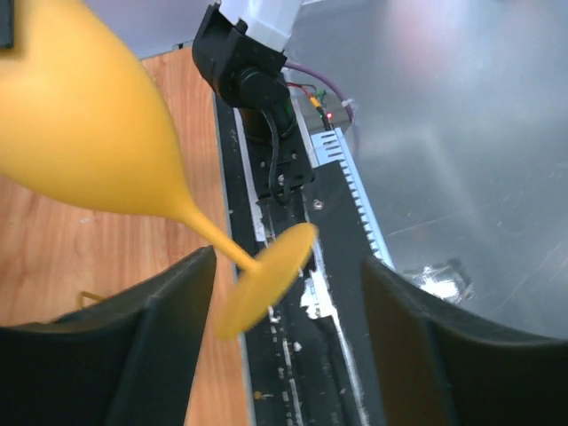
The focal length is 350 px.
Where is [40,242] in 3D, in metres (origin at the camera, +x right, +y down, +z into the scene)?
(-0.306, 0.033, 0.421)

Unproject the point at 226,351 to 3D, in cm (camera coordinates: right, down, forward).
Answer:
(-5.9, 12.8, 32.7)

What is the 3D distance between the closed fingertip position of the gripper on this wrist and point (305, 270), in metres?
0.209

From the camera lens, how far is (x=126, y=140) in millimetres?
139

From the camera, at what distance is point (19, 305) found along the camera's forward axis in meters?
0.383

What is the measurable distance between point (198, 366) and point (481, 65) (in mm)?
497

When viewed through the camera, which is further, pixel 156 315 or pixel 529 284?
pixel 529 284

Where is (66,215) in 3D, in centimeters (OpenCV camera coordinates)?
(-28.3, -0.1, 43.5)

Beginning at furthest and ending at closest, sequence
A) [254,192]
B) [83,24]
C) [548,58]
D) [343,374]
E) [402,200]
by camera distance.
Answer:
[548,58], [254,192], [402,200], [343,374], [83,24]

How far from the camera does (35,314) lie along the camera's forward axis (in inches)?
14.75

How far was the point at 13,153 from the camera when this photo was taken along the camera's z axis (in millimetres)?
128

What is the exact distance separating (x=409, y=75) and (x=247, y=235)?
304 mm

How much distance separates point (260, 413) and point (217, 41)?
33.9 centimetres

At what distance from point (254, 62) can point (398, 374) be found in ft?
0.987

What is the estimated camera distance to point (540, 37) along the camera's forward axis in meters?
0.459

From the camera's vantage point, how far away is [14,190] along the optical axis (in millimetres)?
471

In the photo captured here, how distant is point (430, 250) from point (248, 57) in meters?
0.254

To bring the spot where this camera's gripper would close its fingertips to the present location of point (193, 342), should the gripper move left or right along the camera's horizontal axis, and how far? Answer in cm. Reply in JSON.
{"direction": "left", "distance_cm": 3.2}

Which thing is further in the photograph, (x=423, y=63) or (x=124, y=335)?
(x=423, y=63)

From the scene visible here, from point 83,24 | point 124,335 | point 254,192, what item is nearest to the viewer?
point 124,335

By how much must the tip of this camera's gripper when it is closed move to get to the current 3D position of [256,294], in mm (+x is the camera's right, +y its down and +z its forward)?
(-15, 18, 14)

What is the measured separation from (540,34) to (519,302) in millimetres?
382

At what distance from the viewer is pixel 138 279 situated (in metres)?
0.377

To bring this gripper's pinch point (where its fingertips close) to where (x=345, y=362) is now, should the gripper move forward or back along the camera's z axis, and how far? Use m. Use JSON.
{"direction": "forward", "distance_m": 0.156}

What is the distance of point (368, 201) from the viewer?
1.243ft

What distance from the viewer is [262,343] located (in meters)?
0.329

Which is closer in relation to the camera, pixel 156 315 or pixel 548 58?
pixel 156 315
